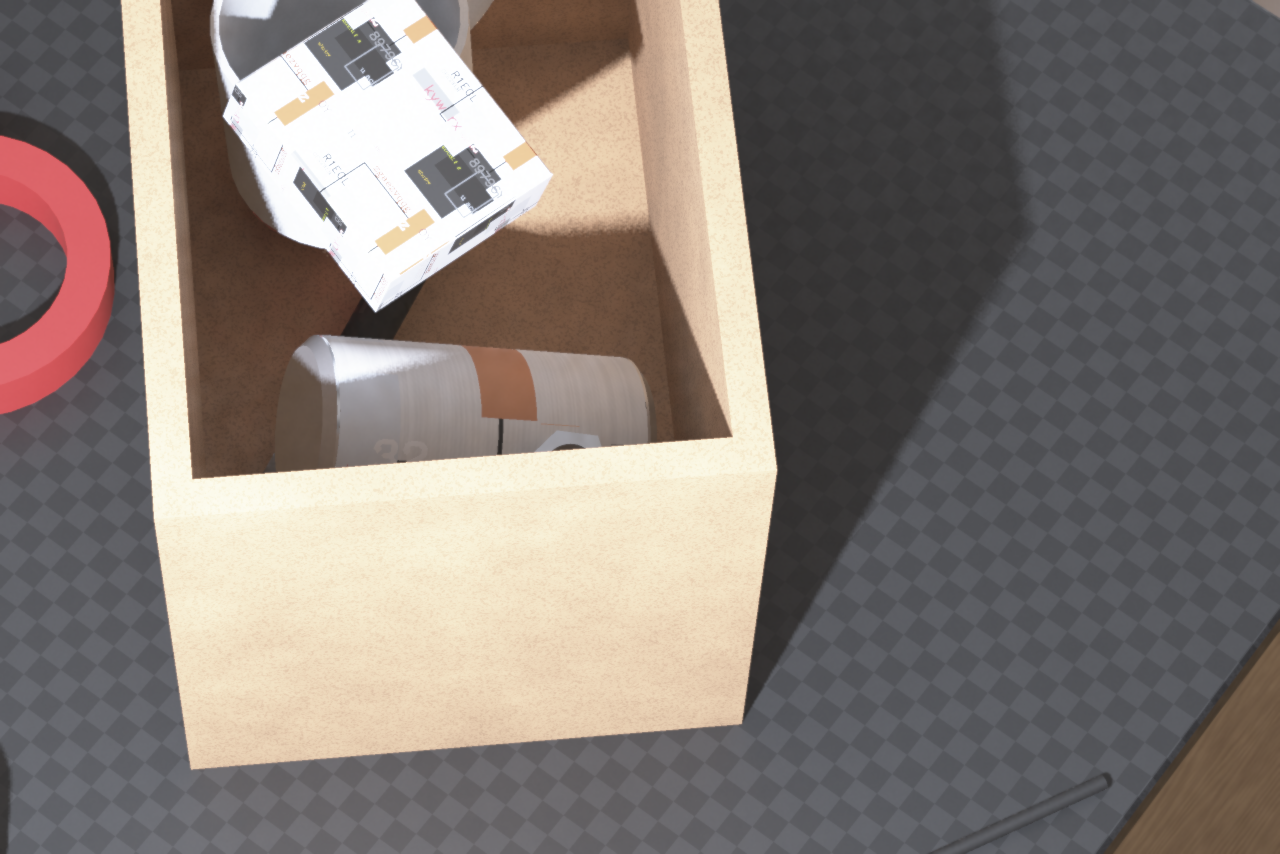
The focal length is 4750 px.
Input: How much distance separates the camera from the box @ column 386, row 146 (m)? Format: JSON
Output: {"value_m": 1.62}
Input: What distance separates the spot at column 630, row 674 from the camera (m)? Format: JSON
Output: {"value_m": 1.67}
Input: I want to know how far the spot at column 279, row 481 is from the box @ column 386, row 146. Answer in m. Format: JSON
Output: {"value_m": 0.15}
